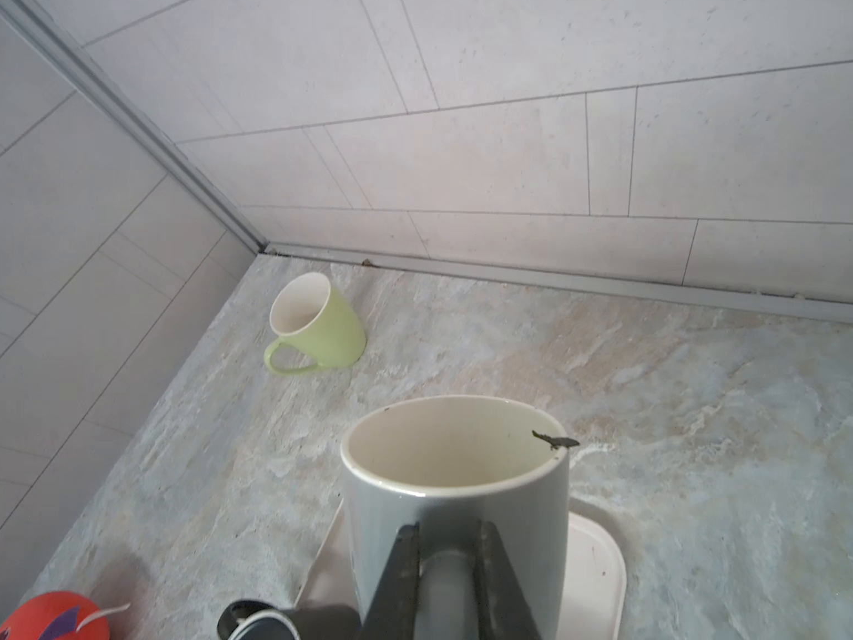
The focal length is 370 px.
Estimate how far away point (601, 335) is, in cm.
40.1
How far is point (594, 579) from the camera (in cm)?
30.0
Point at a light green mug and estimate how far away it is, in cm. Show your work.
Position in the image: (318, 325)
Edge pixels: (271, 328), (357, 315)
Span in the image = √((357 - 271)² + (328 - 315)²) = 87 px
Physical span ≈ 9.9 cm
Distance = focal length × physical span / span in the image = 370 × 9.9 / 87 = 42.1 cm
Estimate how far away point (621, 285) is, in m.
0.428
